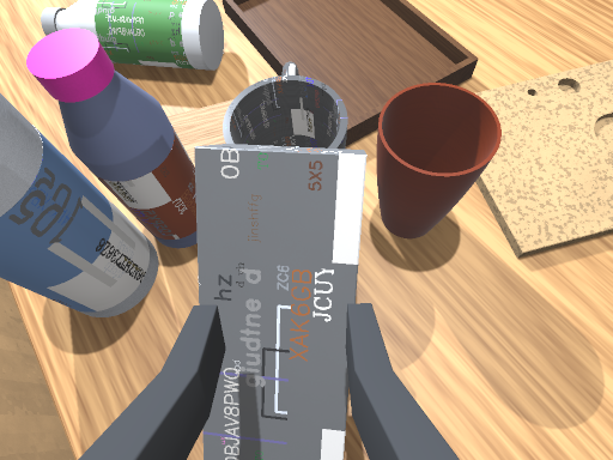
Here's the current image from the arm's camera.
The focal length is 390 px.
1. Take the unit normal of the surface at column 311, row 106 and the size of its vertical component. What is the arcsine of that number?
Approximately 3°
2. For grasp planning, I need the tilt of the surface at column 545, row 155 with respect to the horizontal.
Approximately 0°
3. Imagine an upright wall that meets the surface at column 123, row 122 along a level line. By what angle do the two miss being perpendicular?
Approximately 68°
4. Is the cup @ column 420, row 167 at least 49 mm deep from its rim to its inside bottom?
Yes
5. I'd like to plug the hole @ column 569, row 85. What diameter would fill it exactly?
Approximately 17 mm
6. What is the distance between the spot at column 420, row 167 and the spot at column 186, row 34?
Approximately 216 mm
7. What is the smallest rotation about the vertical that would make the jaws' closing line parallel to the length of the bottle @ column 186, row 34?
Approximately 10°
